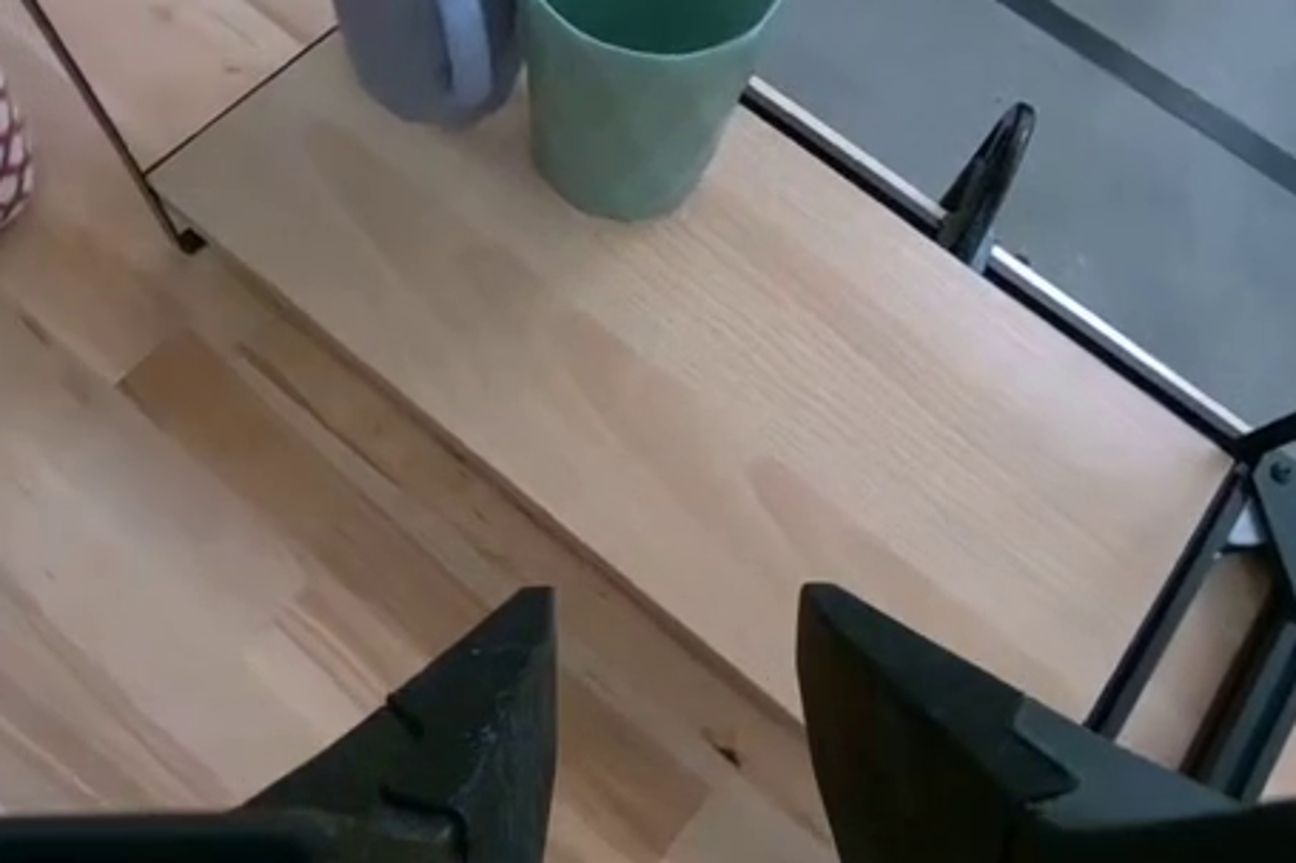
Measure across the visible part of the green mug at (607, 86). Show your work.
Actual size ≈ 7.3 cm
Endpoints: (531, 86), (744, 86)
Size in the image = 744 - 531 = 213 px
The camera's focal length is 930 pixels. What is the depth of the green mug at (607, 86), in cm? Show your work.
Distance = focal length · actual size / size in the image = 930 · 7.3 / 213 = 31.9 cm
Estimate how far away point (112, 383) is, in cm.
38.0
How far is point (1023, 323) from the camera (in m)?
0.379
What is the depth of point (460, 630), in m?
0.360
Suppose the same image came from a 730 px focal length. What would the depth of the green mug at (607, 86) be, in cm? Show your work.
Distance = focal length · actual size / size in the image = 730 · 7.3 / 213 = 25.0 cm
